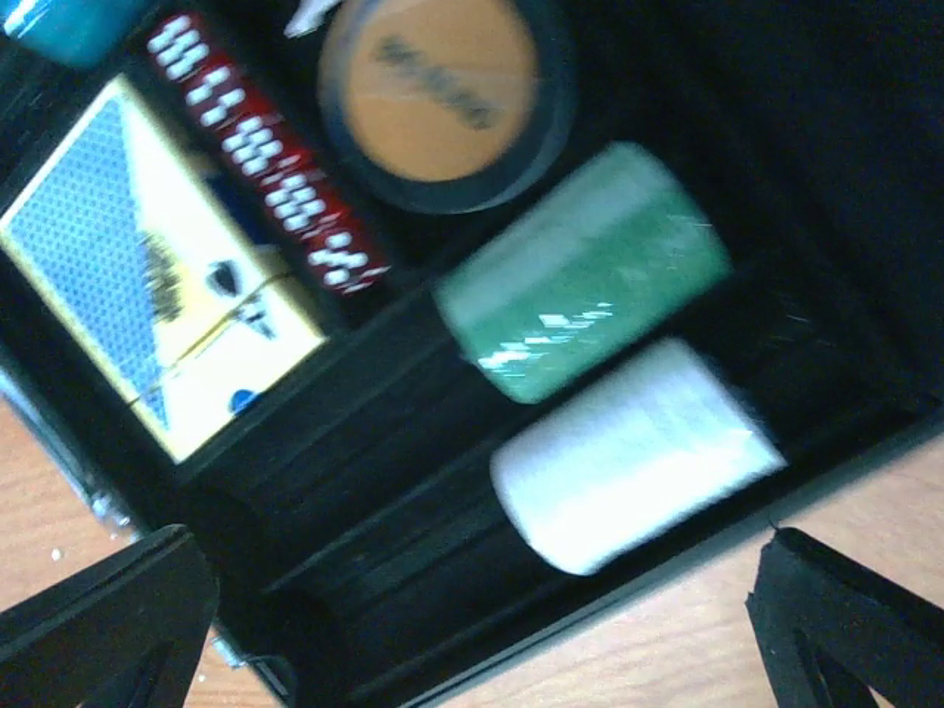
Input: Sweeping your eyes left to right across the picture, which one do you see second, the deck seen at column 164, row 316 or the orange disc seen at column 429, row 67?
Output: the orange disc
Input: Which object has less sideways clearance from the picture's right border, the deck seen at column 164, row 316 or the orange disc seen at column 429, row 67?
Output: the orange disc
